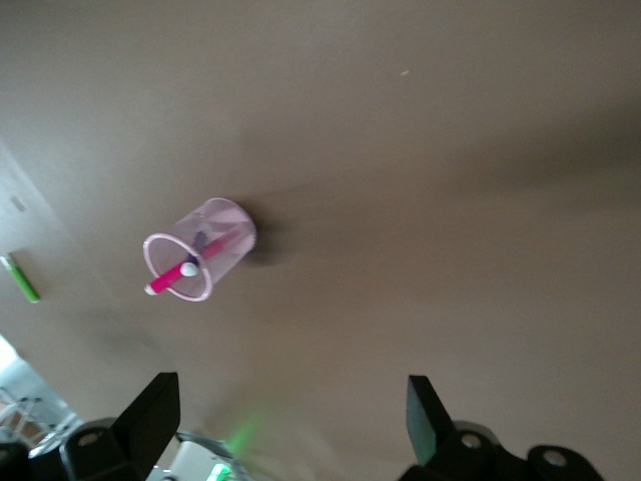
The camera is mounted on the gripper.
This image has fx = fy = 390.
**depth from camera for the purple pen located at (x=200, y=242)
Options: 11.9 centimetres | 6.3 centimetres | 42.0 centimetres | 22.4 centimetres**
42.0 centimetres

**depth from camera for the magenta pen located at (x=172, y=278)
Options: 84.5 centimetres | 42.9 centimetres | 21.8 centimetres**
42.9 centimetres

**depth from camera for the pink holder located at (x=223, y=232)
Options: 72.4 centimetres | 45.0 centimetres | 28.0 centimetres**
45.0 centimetres

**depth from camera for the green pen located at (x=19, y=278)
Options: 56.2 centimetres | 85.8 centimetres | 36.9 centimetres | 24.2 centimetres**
85.8 centimetres

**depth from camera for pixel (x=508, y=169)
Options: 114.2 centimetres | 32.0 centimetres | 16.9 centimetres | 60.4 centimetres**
32.0 centimetres

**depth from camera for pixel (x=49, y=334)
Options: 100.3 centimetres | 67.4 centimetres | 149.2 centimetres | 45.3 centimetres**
100.3 centimetres

